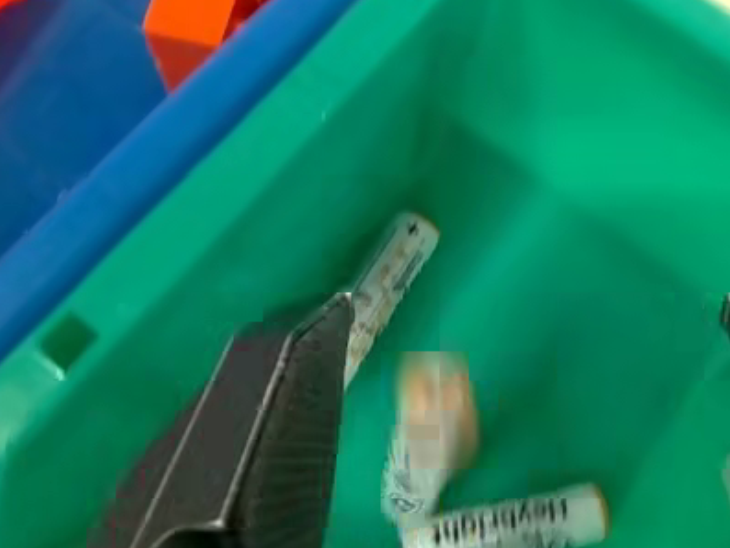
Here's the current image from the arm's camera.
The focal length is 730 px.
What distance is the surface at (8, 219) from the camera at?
19cm

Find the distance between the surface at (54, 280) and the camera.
12cm

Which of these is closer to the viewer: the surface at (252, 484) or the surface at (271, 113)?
the surface at (252, 484)

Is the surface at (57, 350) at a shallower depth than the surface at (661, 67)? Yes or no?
yes

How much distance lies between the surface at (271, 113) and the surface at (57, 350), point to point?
5cm

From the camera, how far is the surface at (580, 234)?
20cm

